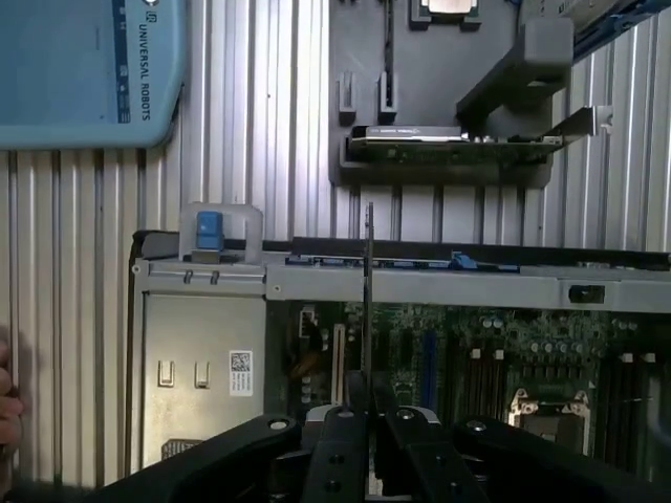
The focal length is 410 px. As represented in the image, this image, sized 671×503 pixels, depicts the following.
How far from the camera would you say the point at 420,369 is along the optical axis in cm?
37.5

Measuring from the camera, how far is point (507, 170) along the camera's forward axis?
1.255 ft

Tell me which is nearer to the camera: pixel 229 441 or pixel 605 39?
pixel 229 441

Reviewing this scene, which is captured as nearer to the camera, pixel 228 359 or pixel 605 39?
pixel 228 359

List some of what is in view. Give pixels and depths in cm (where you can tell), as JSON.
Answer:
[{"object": "tall green card", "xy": [452, 143], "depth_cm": 30.7}, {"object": "ram", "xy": [369, 272]}]

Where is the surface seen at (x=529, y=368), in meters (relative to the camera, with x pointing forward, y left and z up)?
(0.369, -0.176, -0.101)

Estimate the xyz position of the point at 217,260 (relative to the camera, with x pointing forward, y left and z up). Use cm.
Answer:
(22.6, 6.4, -0.2)

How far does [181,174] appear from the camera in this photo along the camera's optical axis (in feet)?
1.26

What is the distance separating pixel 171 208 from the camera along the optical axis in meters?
0.39

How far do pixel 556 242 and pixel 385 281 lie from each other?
255 millimetres

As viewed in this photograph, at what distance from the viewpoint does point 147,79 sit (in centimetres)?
34.6

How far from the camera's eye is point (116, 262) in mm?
388

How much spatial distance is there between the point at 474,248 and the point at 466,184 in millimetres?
62

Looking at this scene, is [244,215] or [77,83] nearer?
[244,215]

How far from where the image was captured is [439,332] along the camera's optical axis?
1.229 ft

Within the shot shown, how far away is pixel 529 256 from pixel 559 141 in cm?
11.0

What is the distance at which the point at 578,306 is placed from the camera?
0.22 m

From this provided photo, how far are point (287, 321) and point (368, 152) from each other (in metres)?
0.15
